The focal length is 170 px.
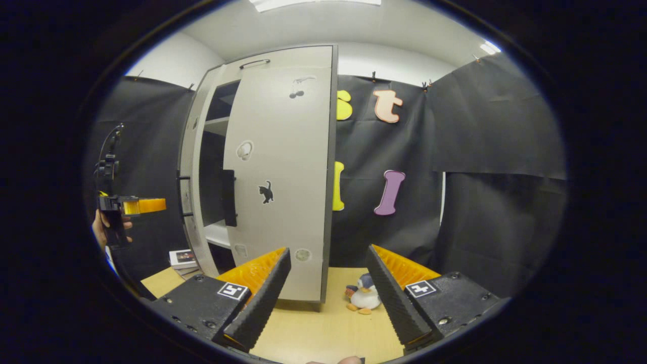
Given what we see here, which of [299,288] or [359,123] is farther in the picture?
[359,123]

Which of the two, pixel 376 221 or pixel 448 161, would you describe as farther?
pixel 376 221

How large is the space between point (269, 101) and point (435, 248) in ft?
3.82

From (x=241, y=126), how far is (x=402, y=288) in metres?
0.46

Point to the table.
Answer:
(323,328)

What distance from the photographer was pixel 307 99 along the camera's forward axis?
346 millimetres

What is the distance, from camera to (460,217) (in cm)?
57.5

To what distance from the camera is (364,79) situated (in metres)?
0.86

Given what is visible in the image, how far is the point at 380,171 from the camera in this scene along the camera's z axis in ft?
2.90

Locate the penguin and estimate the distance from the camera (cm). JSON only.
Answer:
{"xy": [362, 298], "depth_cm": 46.1}

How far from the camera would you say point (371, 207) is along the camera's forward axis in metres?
0.90

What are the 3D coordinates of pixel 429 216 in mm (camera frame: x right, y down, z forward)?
(655, 223, 839)

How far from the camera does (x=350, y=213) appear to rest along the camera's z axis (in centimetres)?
91.2

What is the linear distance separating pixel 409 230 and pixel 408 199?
0.22m

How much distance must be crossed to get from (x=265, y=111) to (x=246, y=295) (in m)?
0.42

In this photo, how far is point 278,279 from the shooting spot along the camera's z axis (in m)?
0.10

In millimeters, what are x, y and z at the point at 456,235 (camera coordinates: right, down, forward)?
(673, 295, 583)

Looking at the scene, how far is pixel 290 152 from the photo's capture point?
0.36m

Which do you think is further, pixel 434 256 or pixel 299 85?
pixel 434 256
